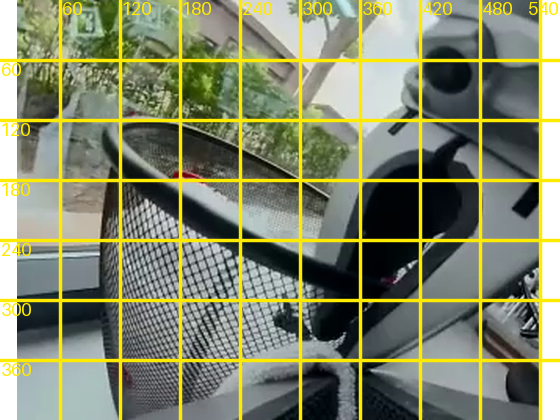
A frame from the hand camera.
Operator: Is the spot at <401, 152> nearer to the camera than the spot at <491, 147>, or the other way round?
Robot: the spot at <491, 147>
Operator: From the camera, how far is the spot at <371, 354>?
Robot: 8.2cm
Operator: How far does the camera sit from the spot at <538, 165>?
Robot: 5.7cm
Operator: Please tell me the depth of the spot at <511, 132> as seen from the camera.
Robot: 6.5cm
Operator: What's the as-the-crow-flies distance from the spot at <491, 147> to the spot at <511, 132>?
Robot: 1.1cm
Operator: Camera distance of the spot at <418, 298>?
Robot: 7.7cm
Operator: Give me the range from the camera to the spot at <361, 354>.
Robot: 8.1cm
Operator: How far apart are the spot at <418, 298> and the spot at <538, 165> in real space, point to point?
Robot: 7.2cm
